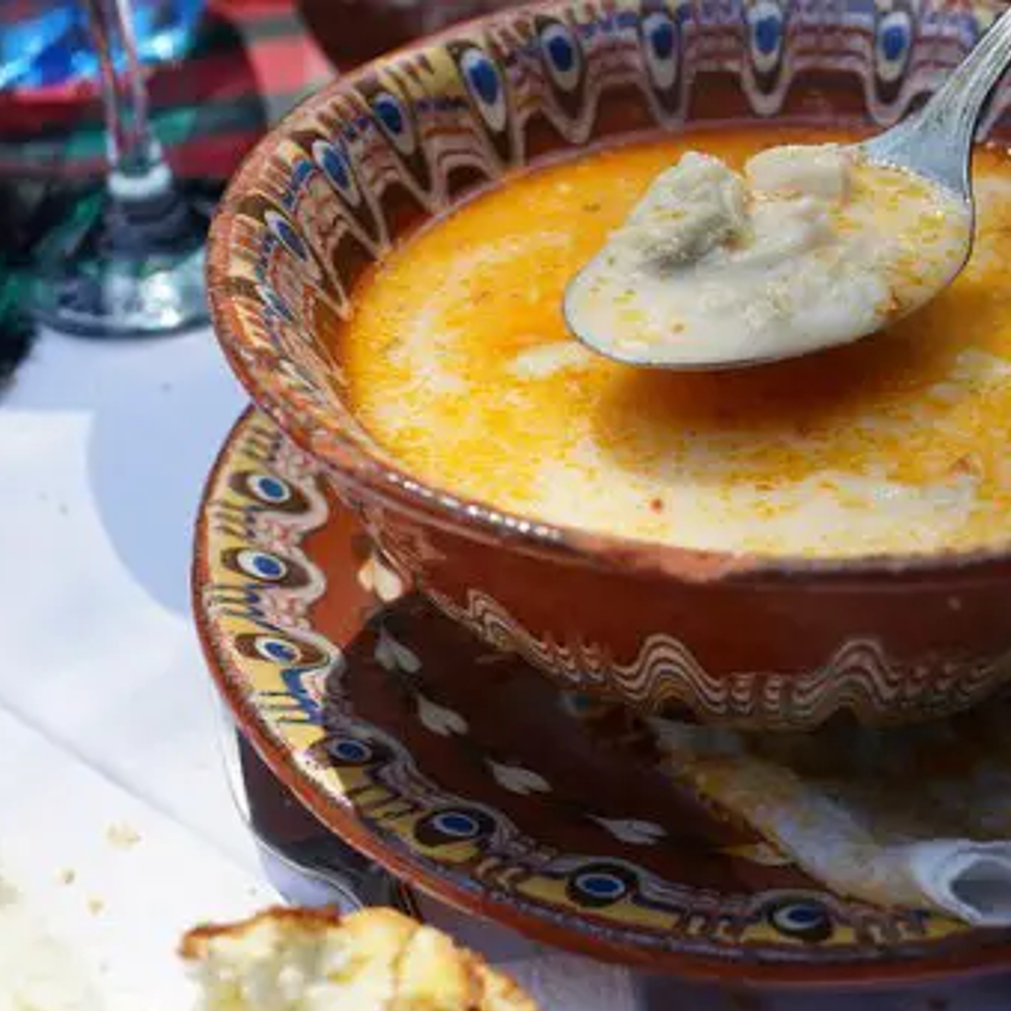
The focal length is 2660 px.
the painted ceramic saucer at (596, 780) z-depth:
0.393m
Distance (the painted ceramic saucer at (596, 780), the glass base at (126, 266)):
0.190m
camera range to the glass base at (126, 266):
0.529m
